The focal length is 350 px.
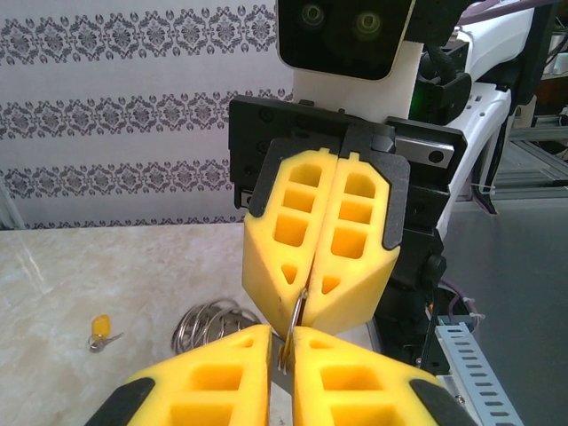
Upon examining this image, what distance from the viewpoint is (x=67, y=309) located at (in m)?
0.514

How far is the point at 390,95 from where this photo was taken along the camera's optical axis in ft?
0.459

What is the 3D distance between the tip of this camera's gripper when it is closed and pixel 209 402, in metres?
0.036

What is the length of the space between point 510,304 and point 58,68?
0.831 meters

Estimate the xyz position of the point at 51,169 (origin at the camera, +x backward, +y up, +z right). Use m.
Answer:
(-0.727, 0.099, -0.476)

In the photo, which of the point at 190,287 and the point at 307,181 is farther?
the point at 190,287

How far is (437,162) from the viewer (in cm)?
14.9

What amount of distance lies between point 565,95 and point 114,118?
1.305 m

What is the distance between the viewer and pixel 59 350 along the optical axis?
453mm

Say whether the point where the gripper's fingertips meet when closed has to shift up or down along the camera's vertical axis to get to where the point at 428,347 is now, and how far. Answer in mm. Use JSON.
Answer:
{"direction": "down", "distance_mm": 122}

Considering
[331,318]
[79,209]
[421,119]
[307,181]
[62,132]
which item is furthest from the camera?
[79,209]

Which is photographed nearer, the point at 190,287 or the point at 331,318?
the point at 331,318

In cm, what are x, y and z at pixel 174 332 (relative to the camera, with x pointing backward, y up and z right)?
(-44.8, -15.0, -13.3)

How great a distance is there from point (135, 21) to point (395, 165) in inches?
24.31

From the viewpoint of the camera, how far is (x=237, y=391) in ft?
0.202

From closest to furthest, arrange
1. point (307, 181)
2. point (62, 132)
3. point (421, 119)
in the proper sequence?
1. point (307, 181)
2. point (421, 119)
3. point (62, 132)

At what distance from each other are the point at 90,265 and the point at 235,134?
0.558 metres

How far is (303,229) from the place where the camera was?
115 millimetres

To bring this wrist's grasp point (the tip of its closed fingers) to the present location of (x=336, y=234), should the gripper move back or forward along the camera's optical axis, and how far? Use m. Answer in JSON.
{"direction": "forward", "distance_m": 0.020}

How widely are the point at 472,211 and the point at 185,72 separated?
60.6 cm

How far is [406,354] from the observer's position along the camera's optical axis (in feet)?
1.348

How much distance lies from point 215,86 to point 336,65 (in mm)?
551

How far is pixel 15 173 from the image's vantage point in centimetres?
73.4

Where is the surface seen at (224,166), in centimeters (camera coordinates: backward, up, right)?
(-71.3, 10.1, -11.0)

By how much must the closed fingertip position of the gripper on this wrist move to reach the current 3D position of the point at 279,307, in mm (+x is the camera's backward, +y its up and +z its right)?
(-10, 7, -1)

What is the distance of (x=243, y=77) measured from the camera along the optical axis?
0.623 m

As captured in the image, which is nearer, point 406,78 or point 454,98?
point 406,78
